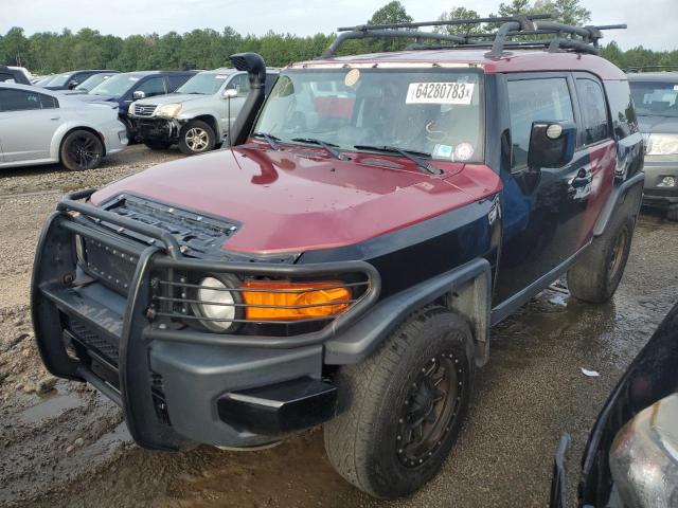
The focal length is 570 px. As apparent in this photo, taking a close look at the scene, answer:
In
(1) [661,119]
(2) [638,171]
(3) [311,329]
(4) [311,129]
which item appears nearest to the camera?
(3) [311,329]

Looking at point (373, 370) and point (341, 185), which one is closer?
point (373, 370)

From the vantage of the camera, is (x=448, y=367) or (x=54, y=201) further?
(x=54, y=201)

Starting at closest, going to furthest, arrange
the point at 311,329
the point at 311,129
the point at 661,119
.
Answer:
1. the point at 311,329
2. the point at 311,129
3. the point at 661,119

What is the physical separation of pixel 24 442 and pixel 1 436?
0.16 m

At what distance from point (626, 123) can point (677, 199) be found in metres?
2.99

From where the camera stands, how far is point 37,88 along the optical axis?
969 centimetres

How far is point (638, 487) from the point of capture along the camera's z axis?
1231 mm

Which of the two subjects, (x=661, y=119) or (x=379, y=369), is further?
(x=661, y=119)

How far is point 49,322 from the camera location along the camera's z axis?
106 inches

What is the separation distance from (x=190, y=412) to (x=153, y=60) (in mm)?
64576

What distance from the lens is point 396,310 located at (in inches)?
87.3

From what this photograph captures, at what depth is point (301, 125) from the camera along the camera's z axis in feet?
11.7

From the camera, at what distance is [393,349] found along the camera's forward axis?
2279mm

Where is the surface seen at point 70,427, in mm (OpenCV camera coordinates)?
(-1447, 933, 3084)

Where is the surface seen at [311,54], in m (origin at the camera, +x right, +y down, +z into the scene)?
(-1.97, -14.57, 41.75)

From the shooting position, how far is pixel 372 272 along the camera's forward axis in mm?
2088

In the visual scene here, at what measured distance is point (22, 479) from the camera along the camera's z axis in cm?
269

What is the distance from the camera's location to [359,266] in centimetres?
207

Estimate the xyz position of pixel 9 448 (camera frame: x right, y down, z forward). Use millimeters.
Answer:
(-1681, 991, 2916)

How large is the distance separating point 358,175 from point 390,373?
3.47ft

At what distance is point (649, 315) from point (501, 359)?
63.9 inches

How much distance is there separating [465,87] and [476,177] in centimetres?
53
